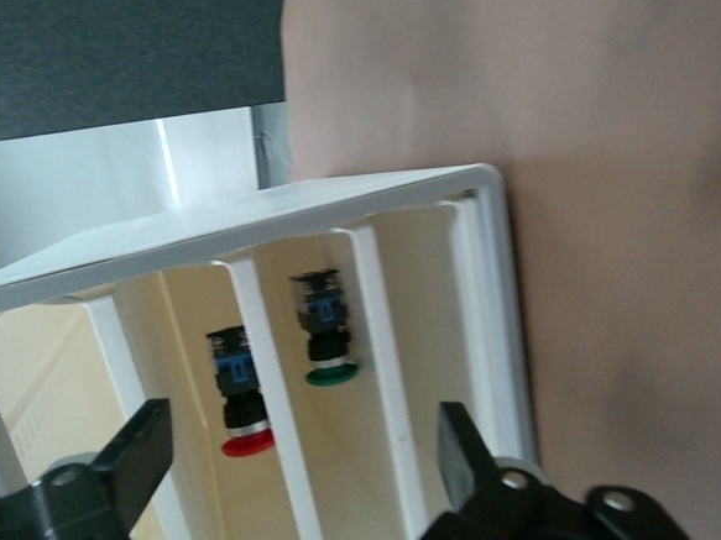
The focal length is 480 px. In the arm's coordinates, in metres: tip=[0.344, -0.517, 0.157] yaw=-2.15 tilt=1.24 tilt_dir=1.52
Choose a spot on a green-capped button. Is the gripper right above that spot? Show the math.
Green-capped button: at (327, 340)
Going straight down, the gripper lands at: (646, 307)
Offset right in the picture ≈ -0.130 m
Offset up in the picture ≈ -0.096 m
Picture right, in the arm's axes = (cos(yaw), sin(yaw)) = (cos(-2.15), sin(-2.15)) = (-0.547, -0.837)
Picture up, in the arm's axes = (-sin(yaw), cos(yaw)) = (0.837, -0.547)
Move = offset right · picture right + offset up · picture up = -0.130 · (-0.547, -0.837) + (-0.096) · (0.837, -0.547) = (-0.009, 0.161) m
Goal = tip + move = (0.344, -0.517) + (-0.009, 0.161) = (0.335, -0.356) m
Distance to move = √((-0.009)² + 0.161²) = 0.161 m
Lined up (within 0.02 m)? 0.161 ≥ 0.02, so no
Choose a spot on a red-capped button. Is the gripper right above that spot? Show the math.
Red-capped button: at (240, 394)
Going straight down, the gripper lands at: (646, 307)
Offset right in the picture ≈ -0.105 m
Offset up in the picture ≈ -0.094 m
Picture right, in the arm's axes = (cos(yaw), sin(yaw)) = (cos(-2.15), sin(-2.15)) = (-0.547, -0.837)
Picture up, in the arm's axes = (-sin(yaw), cos(yaw)) = (0.837, -0.547)
Move = offset right · picture right + offset up · picture up = -0.105 · (-0.547, -0.837) + (-0.094) · (0.837, -0.547) = (-0.021, 0.139) m
Goal = tip + move = (0.344, -0.517) + (-0.021, 0.139) = (0.323, -0.378) m
Distance to move = √((-0.021)² + 0.139²) = 0.141 m
Lined up (within 0.02 m)? 0.141 ≥ 0.02, so no
